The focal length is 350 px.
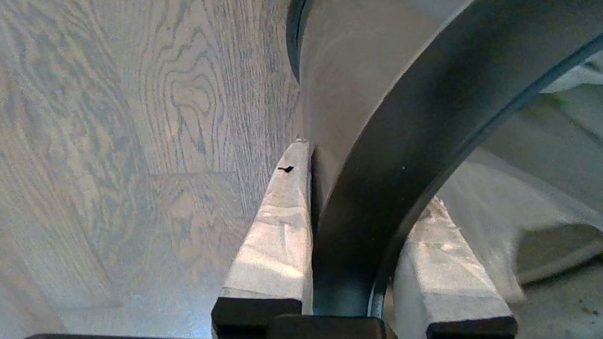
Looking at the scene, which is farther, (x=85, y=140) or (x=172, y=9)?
(x=85, y=140)

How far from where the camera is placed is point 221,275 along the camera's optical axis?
0.66 meters

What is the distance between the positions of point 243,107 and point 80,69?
0.679ft

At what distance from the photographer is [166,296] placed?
2.248ft

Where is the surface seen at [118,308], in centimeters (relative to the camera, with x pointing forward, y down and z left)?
(70.0, 27.9, 36.5)

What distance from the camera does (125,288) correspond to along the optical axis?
26.35 inches

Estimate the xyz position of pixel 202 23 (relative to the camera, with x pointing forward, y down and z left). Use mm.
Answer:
(425, -178, 120)

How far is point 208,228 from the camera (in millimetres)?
595

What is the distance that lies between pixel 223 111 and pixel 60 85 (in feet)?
0.68

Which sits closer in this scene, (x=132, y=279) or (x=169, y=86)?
(x=169, y=86)

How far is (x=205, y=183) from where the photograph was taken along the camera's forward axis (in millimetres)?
545

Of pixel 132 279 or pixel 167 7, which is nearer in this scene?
pixel 167 7

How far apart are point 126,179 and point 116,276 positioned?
230mm

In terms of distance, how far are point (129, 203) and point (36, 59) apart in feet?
0.76

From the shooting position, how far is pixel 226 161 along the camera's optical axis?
0.53 meters

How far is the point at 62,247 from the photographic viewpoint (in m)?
0.61

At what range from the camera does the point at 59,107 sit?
46.9 cm

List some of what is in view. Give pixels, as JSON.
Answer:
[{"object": "bag", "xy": [596, 74]}]
